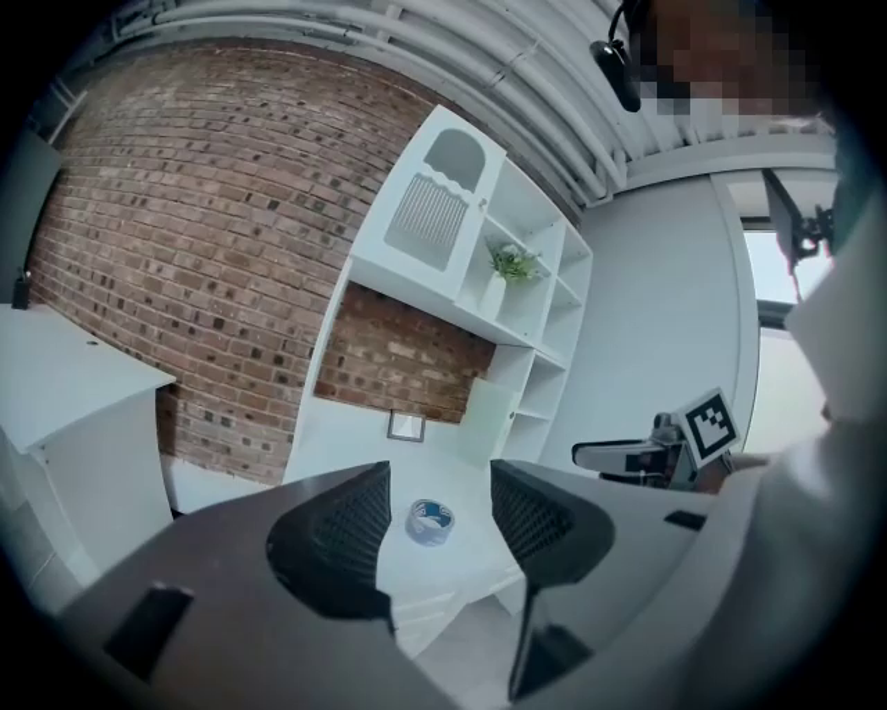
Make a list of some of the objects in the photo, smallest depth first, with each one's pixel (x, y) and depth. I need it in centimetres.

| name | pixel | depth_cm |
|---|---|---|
| white cabinet | [426, 239] | 52.9 |
| green plant | [513, 262] | 68.9 |
| white vase | [489, 305] | 74.9 |
| small picture frame | [409, 427] | 84.1 |

